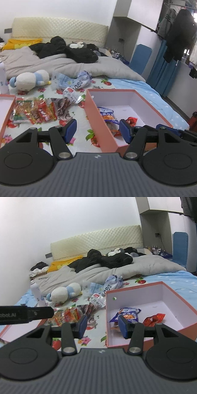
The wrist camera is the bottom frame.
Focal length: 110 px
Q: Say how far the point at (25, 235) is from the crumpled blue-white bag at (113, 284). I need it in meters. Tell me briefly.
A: About 2.2 m.
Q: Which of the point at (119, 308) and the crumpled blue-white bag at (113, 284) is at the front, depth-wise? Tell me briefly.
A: the point at (119, 308)
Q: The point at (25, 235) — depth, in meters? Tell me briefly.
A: Depth: 1.7 m.
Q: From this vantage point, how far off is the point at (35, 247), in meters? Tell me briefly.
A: Roughly 2.0 m.
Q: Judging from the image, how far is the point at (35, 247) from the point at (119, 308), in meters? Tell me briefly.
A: About 2.4 m, straight-line.
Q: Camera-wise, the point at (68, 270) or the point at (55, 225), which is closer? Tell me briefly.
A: the point at (68, 270)
